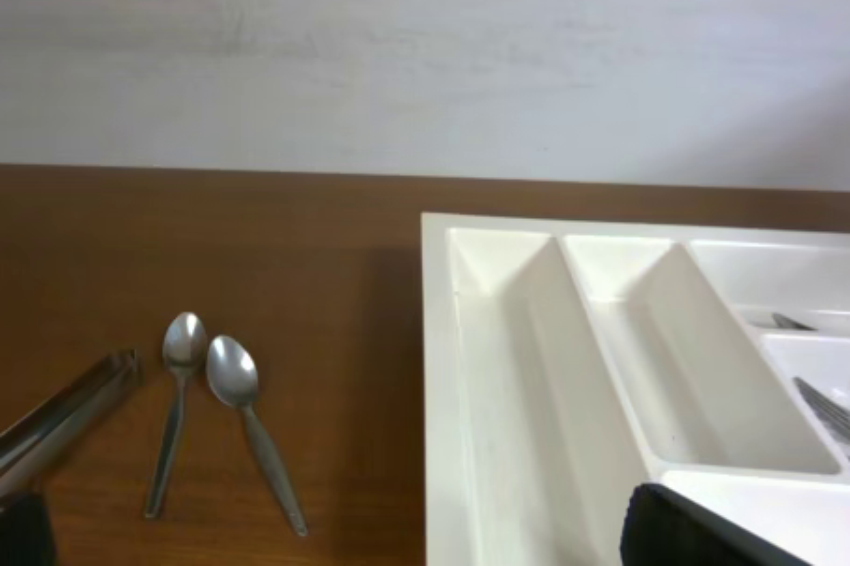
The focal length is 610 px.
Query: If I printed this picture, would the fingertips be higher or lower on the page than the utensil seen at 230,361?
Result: lower
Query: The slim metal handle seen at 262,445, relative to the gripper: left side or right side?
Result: left
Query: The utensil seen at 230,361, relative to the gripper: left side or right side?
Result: left
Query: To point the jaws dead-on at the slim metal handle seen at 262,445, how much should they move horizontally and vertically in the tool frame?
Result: left 4.2 centimetres, then down 13.7 centimetres
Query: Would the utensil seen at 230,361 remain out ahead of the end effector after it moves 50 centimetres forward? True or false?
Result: false
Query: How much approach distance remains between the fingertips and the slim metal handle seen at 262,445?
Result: 18.7 centimetres
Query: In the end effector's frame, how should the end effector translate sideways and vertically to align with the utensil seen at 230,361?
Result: left 6.4 centimetres, then down 10.9 centimetres
